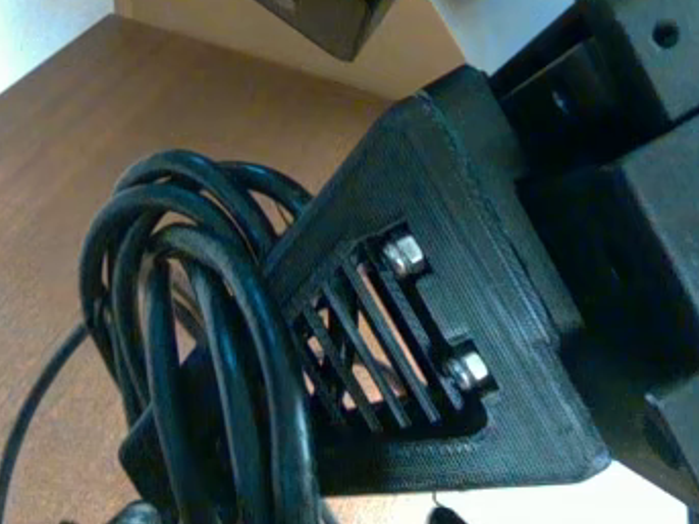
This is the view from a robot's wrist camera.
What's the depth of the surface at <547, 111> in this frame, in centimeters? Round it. 10 cm.
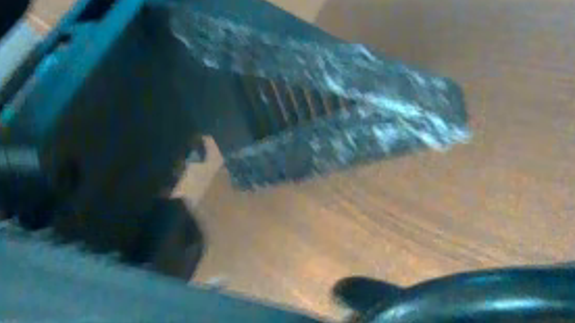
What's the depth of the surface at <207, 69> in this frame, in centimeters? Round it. 17 cm.
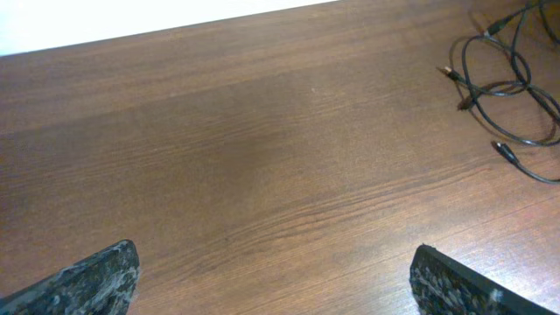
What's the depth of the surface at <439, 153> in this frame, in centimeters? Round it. 48 cm.
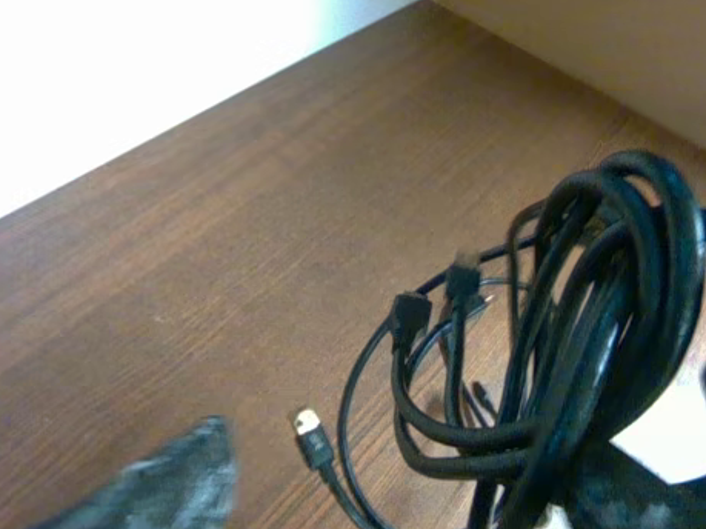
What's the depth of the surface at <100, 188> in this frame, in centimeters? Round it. 55 cm.
